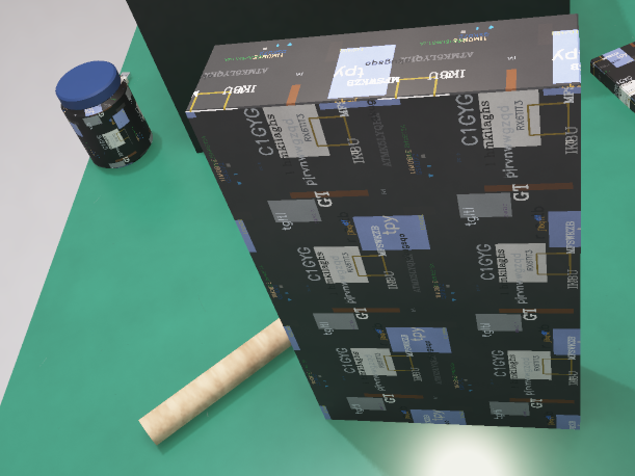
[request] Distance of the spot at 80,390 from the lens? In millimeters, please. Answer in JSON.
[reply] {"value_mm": 703}
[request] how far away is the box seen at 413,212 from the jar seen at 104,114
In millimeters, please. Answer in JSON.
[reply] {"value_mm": 508}
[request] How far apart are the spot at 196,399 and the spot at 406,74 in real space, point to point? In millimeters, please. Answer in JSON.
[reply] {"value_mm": 357}
